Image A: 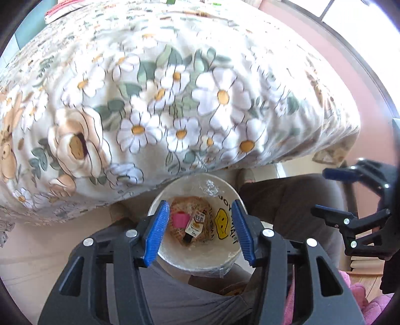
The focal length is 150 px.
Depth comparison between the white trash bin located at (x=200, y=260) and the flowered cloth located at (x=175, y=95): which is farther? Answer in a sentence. Of the pair the white trash bin located at (x=200, y=260) and the flowered cloth located at (x=175, y=95), the one farther out is the white trash bin.
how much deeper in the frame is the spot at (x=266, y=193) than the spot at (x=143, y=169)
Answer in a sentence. Depth-wise, the spot at (x=266, y=193) exceeds the spot at (x=143, y=169) by 29.2 cm.
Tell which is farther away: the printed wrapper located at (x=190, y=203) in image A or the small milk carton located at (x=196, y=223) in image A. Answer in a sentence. Of the pair the printed wrapper located at (x=190, y=203) in image A and the small milk carton located at (x=196, y=223) in image A, the one farther out is the printed wrapper.
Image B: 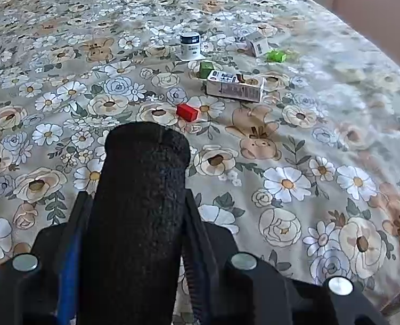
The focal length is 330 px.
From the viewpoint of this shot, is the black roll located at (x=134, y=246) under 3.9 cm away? no
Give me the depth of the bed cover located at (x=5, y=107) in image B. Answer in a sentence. In camera coordinates, the bed cover located at (x=5, y=107) in image B has a depth of 64.8 cm.
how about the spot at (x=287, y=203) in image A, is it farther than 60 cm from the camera no
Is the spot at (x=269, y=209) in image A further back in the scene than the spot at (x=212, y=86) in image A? yes
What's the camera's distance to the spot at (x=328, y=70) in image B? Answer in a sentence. Relative to the camera, the spot at (x=328, y=70) in image B sits at a depth of 76.5 cm.
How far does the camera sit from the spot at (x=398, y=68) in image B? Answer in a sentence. Looking through the camera, the spot at (x=398, y=68) in image B is about 77.4 cm away.
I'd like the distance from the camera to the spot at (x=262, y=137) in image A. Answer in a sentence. The estimated depth of the spot at (x=262, y=137) in image A from the camera is 20.6 cm.
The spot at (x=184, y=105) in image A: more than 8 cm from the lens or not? yes
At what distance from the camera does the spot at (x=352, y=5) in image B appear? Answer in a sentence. The spot at (x=352, y=5) in image B sits 170.3 cm from the camera.
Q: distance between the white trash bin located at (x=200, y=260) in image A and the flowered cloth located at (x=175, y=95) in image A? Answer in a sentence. Measured in 3D, the distance from the white trash bin located at (x=200, y=260) in image A to the flowered cloth located at (x=175, y=95) in image A is 39.1 cm.
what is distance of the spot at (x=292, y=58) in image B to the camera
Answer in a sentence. Measured from the camera, the spot at (x=292, y=58) in image B is 80.7 cm away.
